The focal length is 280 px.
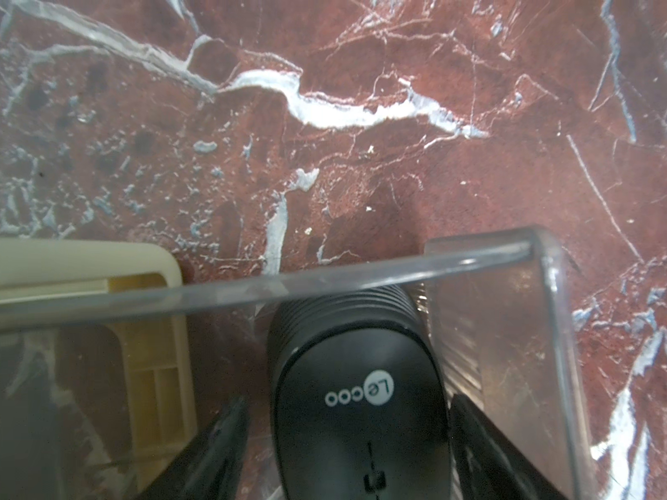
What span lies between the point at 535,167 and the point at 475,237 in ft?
0.127

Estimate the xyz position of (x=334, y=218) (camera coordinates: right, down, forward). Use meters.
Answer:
(0.001, -0.013, 0.123)

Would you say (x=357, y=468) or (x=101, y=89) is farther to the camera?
(x=101, y=89)

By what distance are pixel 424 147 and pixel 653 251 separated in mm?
107

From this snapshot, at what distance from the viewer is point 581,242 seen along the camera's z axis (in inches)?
4.56

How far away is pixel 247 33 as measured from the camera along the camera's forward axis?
125mm

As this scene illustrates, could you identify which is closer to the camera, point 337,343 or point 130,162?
point 337,343

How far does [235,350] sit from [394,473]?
79 millimetres

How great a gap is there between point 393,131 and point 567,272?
0.095m

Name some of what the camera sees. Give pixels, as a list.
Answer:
- clear drawer [338,281]

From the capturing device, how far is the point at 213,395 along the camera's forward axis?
5.05 inches

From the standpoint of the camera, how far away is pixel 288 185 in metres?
0.125

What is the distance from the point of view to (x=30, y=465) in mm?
135

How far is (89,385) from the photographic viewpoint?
133 millimetres

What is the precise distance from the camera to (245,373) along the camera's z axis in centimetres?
12.7

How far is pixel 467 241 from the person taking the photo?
0.389 ft

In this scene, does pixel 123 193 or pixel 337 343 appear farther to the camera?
pixel 123 193

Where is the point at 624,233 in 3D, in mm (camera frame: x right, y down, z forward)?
(126, -7, 114)
